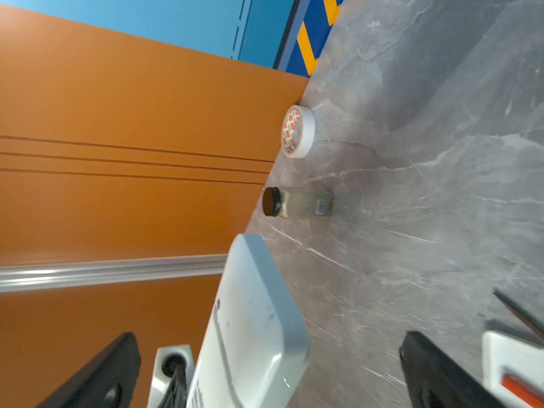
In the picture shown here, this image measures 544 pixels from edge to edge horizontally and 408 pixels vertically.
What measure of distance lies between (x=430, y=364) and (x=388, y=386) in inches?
12.39

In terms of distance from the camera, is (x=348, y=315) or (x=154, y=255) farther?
(x=154, y=255)

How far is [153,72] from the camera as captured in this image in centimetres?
43.1

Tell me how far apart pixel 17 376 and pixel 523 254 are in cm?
89.0

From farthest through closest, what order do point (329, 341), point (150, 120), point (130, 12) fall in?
point (150, 120) > point (329, 341) > point (130, 12)

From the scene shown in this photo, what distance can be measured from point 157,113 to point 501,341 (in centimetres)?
53.8

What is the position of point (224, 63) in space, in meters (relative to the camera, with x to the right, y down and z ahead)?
(-0.082, -0.225, 0.448)

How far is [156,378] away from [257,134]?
446 mm

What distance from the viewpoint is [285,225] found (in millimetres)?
587

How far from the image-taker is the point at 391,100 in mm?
329

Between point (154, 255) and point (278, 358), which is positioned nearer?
point (278, 358)

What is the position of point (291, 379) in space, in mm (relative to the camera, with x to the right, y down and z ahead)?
(6, 51, 85)

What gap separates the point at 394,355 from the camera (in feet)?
1.069

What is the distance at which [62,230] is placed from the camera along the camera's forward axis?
629 millimetres

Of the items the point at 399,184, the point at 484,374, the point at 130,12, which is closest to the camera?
the point at 484,374

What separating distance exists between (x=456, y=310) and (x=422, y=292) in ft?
0.116

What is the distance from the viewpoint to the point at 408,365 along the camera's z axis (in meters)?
0.093

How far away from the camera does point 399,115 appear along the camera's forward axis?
0.318 metres

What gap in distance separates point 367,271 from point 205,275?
61.0 centimetres

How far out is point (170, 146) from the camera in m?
0.542

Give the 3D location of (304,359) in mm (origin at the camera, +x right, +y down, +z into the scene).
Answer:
(9, 43, 82)

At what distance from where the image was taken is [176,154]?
0.561m

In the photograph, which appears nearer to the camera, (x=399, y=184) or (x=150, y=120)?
(x=399, y=184)
